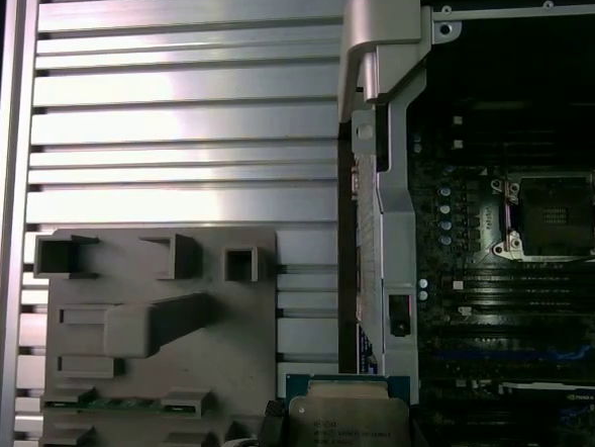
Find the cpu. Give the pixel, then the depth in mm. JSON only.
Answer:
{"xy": [349, 434], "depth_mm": 127}

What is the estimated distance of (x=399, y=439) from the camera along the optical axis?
0.125 metres

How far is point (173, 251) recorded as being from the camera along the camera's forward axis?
32.7 centimetres

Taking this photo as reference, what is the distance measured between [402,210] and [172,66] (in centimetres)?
30.3

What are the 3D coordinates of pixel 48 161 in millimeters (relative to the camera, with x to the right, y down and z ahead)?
(-249, -62, 394)

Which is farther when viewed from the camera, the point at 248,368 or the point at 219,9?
the point at 219,9

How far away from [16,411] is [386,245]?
0.394 meters

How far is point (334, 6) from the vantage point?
387 millimetres

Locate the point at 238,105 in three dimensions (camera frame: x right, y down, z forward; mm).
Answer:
(-56, -112, 384)

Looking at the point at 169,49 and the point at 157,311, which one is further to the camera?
the point at 169,49

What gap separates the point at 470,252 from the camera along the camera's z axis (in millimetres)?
334

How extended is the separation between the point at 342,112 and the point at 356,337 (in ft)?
0.597

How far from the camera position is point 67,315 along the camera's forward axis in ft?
1.178

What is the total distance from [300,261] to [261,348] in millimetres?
85

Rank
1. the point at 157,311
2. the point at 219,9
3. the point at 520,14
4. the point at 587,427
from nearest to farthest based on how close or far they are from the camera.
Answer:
the point at 520,14
the point at 157,311
the point at 587,427
the point at 219,9

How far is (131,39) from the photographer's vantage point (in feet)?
1.313

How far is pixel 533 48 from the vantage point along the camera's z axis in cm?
23.6

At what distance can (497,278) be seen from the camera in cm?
33.0
